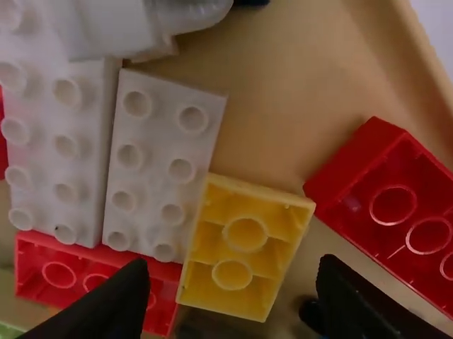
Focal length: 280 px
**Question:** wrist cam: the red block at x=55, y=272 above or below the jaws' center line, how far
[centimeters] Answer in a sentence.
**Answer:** Relative to where the jaws point in the wrist view, the red block at x=55, y=272 is 0.9cm down.

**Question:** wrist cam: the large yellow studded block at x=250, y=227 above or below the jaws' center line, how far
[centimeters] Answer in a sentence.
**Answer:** Relative to where the jaws point in the wrist view, the large yellow studded block at x=250, y=227 is 1.7cm up.

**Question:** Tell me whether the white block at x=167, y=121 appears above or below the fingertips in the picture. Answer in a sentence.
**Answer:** The white block at x=167, y=121 appears above the fingertips in the picture.

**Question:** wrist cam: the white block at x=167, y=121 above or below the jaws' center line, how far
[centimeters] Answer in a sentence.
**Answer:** Relative to where the jaws point in the wrist view, the white block at x=167, y=121 is 5.0cm up.

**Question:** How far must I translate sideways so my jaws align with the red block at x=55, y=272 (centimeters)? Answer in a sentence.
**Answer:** The lateral offset of the red block at x=55, y=272 from the gripper fingertips is 6.9cm left.

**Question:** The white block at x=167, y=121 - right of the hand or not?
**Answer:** no

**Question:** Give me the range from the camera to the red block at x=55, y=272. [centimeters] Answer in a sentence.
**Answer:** Seen from the camera, the red block at x=55, y=272 lies at a depth of 10.6cm.

